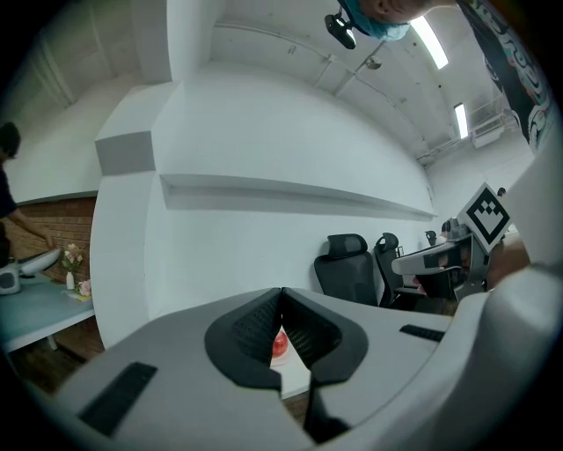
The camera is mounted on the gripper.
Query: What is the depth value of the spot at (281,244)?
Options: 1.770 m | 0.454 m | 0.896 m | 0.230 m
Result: 0.896 m
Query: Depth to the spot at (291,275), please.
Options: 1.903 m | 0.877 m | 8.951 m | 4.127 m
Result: 0.877 m
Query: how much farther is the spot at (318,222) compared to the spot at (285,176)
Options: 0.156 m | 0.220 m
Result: 0.220 m
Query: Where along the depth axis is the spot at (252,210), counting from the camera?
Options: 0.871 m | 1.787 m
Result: 0.871 m
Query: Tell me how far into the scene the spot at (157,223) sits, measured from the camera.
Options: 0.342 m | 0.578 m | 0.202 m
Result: 0.578 m
